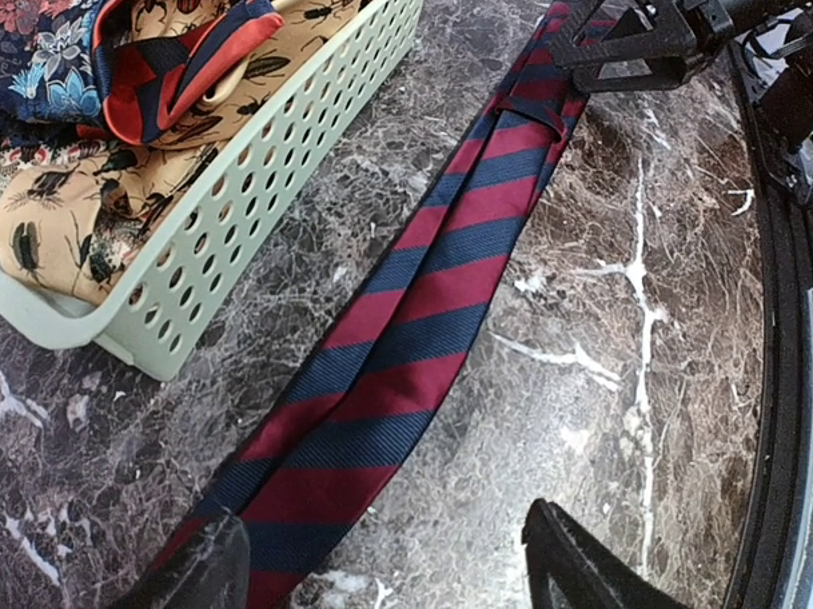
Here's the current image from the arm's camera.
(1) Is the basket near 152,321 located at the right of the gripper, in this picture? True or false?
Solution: false
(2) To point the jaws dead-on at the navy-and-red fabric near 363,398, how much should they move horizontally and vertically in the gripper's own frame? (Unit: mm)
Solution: left by 8 mm / down by 25 mm
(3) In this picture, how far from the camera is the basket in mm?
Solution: 139 mm
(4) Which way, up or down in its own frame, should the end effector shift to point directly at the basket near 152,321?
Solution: up
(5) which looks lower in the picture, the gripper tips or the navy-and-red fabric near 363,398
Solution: the gripper tips
